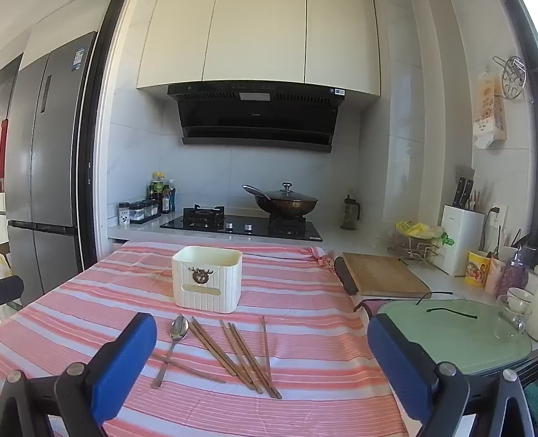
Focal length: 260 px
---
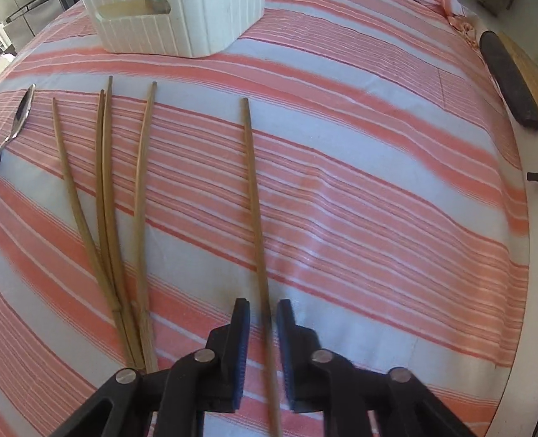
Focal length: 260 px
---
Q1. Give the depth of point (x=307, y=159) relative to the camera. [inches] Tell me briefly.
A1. Estimated at 6.1 inches.

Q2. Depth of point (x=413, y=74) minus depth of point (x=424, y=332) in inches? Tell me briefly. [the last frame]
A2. by 2.9 inches

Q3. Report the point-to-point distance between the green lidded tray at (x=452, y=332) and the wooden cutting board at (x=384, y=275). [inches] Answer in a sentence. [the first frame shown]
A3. I get 12.5 inches.

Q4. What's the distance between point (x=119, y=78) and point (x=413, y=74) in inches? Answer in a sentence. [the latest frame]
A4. It comes to 10.9 inches.

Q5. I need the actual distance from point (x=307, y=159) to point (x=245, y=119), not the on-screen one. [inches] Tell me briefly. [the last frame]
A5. 2.0 inches

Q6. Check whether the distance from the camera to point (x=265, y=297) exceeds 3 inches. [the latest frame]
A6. yes

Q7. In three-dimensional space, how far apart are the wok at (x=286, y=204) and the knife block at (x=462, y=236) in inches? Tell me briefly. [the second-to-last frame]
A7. approx 30.2 inches

